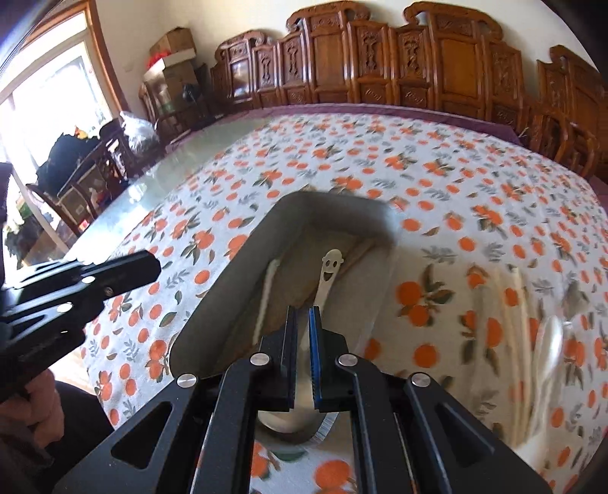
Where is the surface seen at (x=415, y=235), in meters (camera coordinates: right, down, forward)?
(0.124, -0.023, 0.237)

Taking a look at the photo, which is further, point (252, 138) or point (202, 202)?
point (252, 138)

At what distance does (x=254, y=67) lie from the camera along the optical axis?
1.203 m

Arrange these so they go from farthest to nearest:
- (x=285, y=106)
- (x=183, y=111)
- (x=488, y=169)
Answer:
1. (x=183, y=111)
2. (x=285, y=106)
3. (x=488, y=169)

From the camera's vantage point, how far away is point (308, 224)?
0.861 ft

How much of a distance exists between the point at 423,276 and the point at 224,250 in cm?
23.1

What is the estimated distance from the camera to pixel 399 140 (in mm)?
401

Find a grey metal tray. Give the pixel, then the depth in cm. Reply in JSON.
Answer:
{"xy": [235, 274], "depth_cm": 19.5}

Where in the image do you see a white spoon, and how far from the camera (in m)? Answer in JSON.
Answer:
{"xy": [267, 289], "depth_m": 0.217}

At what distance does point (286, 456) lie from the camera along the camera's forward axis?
0.409 ft

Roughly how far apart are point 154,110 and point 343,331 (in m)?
2.047

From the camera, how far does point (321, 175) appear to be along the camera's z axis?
0.353 m

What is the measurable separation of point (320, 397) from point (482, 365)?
0.160m

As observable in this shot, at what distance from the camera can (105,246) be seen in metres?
0.392

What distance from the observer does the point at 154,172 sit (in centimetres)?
63.0

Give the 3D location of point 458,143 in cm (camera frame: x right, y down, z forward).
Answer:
(32.7, -23.9, 37.0)

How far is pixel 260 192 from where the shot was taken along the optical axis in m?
0.356

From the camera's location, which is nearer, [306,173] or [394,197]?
[394,197]

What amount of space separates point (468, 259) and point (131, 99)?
2.413m

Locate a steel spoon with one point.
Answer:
(330, 272)
